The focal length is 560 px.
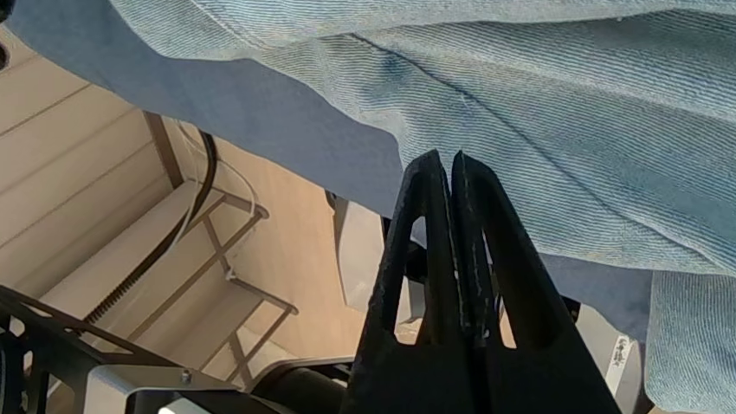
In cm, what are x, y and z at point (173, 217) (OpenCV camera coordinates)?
(-58.4, 3.0, 173.9)

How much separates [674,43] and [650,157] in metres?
0.036

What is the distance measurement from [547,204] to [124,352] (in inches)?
19.73

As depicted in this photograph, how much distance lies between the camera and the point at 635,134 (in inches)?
5.99

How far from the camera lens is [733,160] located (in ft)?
0.464

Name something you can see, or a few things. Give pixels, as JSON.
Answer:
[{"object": "cloth", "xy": [582, 28]}]

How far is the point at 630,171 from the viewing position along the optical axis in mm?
156

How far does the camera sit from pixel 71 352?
0.547 meters

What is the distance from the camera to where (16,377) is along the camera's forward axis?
0.587 metres

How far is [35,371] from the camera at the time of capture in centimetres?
58.1

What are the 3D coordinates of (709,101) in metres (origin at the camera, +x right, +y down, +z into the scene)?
(0.081, -0.025, 0.127)

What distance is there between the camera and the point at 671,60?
127mm

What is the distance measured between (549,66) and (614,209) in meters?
0.047

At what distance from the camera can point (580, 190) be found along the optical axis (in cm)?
16.5

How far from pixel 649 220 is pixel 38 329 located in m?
0.593
